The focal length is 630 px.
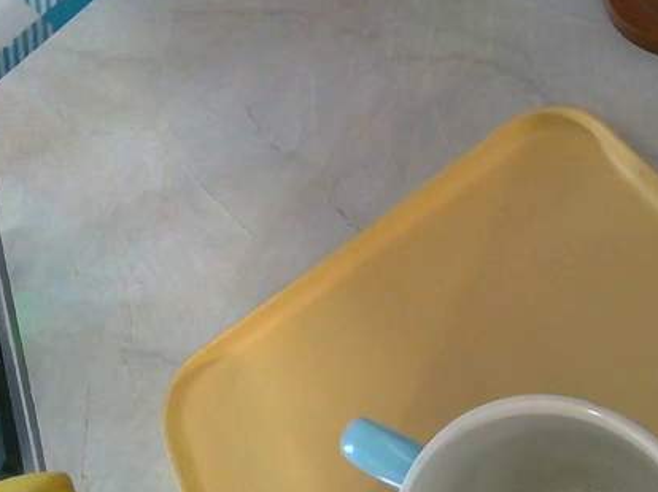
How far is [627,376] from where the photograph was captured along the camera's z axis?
0.246 m

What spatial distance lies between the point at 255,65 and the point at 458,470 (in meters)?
0.322

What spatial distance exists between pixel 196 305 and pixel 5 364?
0.499 ft

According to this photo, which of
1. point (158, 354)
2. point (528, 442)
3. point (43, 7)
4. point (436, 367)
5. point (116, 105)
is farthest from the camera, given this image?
point (43, 7)

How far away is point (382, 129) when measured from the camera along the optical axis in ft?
1.178

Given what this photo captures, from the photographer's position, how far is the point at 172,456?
322 millimetres

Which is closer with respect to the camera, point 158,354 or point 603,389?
point 603,389

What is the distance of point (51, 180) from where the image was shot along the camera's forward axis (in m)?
0.482

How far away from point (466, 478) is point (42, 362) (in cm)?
31.4

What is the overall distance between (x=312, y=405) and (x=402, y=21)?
236 millimetres

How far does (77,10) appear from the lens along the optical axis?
2.013ft

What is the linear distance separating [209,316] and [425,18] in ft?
0.719

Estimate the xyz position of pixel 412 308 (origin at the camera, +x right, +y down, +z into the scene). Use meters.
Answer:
(0.041, 0.031, 0.303)

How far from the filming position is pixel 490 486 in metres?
0.208

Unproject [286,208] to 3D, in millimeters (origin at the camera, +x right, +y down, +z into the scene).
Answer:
(-24, -21, 368)

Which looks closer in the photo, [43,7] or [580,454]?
[580,454]

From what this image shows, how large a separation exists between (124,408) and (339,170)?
0.184 meters

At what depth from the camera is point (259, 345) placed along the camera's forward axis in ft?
1.098

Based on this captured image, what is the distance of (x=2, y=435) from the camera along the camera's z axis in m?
0.387

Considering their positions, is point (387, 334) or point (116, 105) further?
point (116, 105)

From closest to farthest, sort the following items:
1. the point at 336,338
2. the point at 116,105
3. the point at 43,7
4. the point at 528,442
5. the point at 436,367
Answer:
1. the point at 528,442
2. the point at 436,367
3. the point at 336,338
4. the point at 116,105
5. the point at 43,7

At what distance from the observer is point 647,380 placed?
0.794 feet

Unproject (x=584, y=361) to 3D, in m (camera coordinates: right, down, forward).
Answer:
(0.109, 0.049, 0.257)
